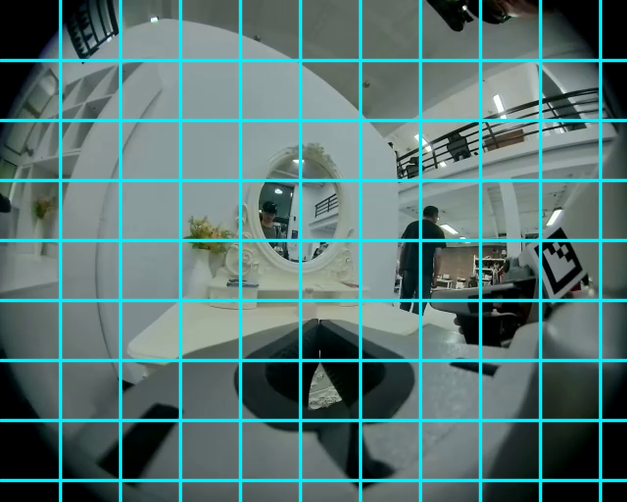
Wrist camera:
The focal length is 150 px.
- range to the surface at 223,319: 392 millimetres
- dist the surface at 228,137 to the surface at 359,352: 889 millimetres
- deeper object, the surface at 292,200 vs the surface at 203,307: The surface at 292,200
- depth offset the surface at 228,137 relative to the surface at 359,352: 489 millimetres
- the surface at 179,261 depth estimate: 493 millimetres
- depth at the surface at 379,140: 1038 millimetres
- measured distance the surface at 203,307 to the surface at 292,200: 605 millimetres
